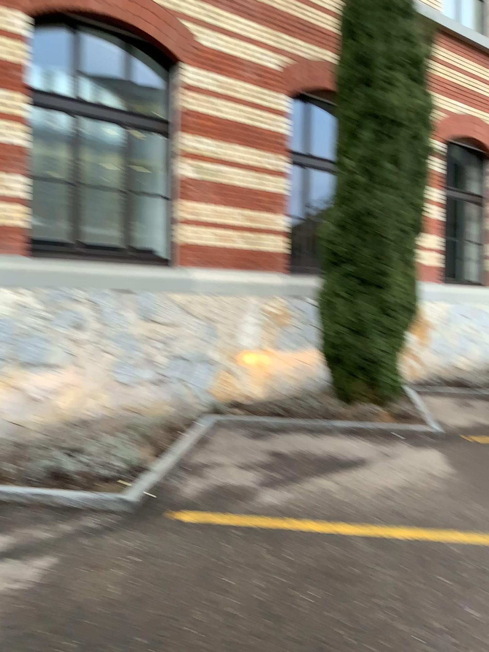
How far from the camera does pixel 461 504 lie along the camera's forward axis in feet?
12.4

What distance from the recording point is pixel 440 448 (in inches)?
190

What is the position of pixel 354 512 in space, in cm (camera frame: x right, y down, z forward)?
(71, 124, 348)

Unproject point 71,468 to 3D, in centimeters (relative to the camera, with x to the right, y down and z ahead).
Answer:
(-122, 106, 384)

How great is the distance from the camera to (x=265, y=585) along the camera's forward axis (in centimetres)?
261

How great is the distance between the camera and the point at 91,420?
4.89 metres

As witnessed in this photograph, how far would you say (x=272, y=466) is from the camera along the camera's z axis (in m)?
4.37

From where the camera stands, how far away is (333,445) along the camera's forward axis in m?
4.76

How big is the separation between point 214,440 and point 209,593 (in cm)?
229

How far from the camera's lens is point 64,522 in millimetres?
3344

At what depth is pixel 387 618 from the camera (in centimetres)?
231

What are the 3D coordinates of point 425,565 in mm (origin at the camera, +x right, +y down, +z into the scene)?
(951, 1290, 2824)

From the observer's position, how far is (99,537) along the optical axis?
124 inches

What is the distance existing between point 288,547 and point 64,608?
47.7 inches

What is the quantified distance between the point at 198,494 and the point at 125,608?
1.43 meters
